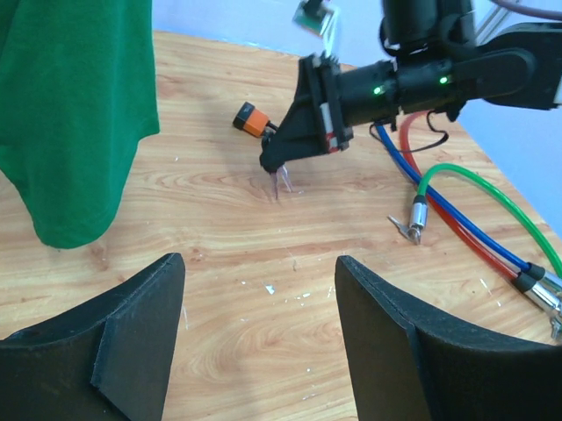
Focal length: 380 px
- How far is the spot at pixel x=331, y=177 from the spot at pixel x=133, y=231, in m? Number only.
= 0.294
- What's the spatial distance between the spot at pixel x=437, y=152 and the spot at pixel x=341, y=366, in m? Number only.
= 0.513
- what depth is the spot at pixel x=437, y=152 at
I need it in m. Number only.
= 0.739
